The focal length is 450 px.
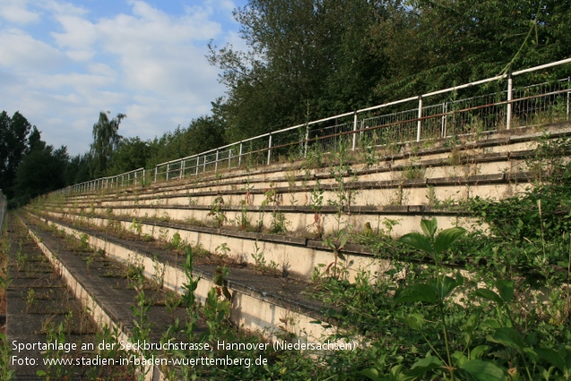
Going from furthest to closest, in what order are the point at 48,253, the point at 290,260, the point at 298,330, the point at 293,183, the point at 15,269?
the point at 48,253 > the point at 15,269 > the point at 293,183 > the point at 290,260 > the point at 298,330

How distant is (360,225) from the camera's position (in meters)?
3.94

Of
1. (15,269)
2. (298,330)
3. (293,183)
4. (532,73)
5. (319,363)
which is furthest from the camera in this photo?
(532,73)

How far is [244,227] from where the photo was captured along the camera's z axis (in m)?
5.20

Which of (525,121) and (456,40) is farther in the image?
(456,40)

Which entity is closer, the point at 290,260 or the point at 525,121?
the point at 290,260

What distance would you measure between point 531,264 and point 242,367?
1615 millimetres

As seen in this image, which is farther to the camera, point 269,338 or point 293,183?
point 293,183

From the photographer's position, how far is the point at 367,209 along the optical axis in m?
3.91

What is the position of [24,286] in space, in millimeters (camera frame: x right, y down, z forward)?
(-3351, 1232, 5766)

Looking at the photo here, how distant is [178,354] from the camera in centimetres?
228

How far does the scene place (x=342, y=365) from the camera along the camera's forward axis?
2.08 metres

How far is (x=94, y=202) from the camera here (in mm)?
18953

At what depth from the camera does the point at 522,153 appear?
3625mm

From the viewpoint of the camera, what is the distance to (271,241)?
14.1 feet

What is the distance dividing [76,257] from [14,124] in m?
83.3

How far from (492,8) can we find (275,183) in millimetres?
9039

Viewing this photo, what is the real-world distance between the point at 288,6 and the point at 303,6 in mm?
773

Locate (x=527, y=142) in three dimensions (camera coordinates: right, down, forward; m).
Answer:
(2.20, -0.44, 4.07)

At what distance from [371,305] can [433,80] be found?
13.6 m

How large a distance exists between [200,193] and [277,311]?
215 inches

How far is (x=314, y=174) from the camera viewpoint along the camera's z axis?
5.84 metres

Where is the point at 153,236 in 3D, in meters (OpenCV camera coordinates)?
(-2.33, 0.81, 7.93)
